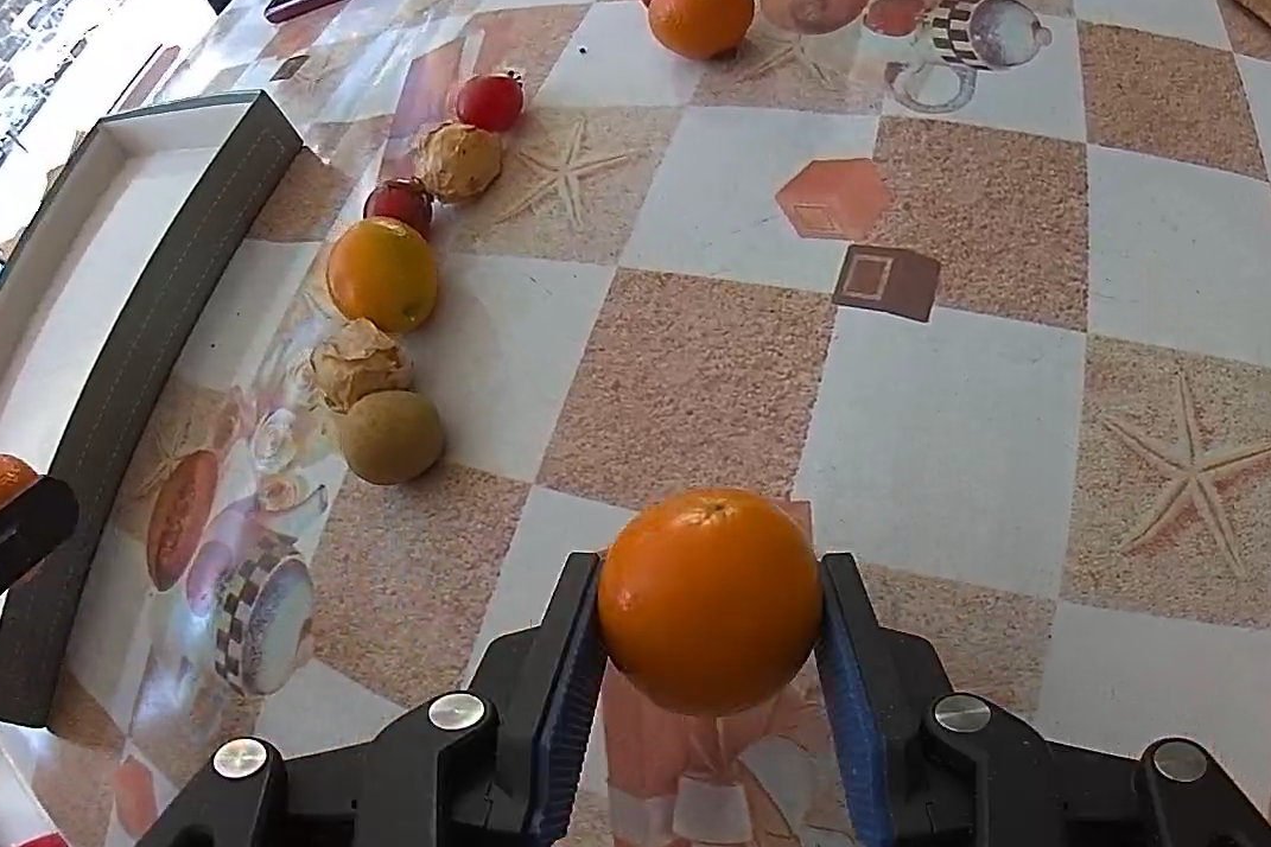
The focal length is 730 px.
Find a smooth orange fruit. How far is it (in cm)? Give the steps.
Location: (712, 579)
Opposite edges: (597, 602), (820, 602)
Size in pixels = 820 - 597 = 223 px
Physical size ≈ 3.3 cm
Distance = focal length · physical size / size in pixels = 730 · 3.3 / 223 = 10.8 cm
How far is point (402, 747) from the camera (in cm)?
6.7
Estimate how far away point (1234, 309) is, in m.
0.154
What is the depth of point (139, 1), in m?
1.421
